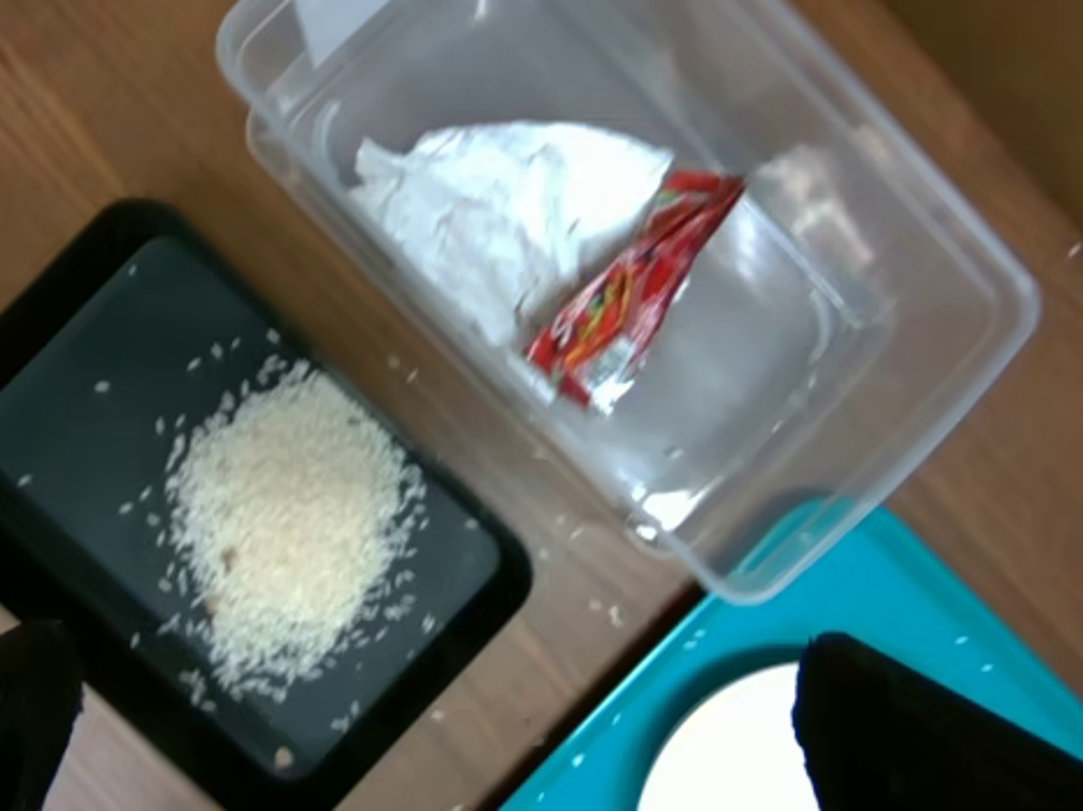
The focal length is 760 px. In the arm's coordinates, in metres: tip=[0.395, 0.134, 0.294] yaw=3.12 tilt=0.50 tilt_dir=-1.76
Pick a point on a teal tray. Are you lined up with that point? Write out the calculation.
Teal tray: pixel (879, 591)
Spot straight below the gripper: (384, 478)
Error right in the picture: about 0.268 m
Error up in the picture: about -0.059 m
Picture right, in the arm's axes = (cos(yaw), sin(yaw)) = (cos(3.12), sin(3.12)) = (-1.000, 0.022)
Picture up, in the arm's axes = (-sin(yaw), cos(yaw)) = (-0.022, -1.000)
Move = error right * picture right + error up * picture up = 0.268 * (-1.000, 0.022) + (-0.059) * (-0.022, -1.000) = (-0.267, 0.065) m
New position = tip + move = (0.395, 0.134) + (-0.267, 0.065) = (0.128, 0.199) m
Distance to move = sqrt((-0.267)^2 + 0.065^2) = 0.275 m
Lined up (within 0.02 m)? 0.275 >= 0.02, so no
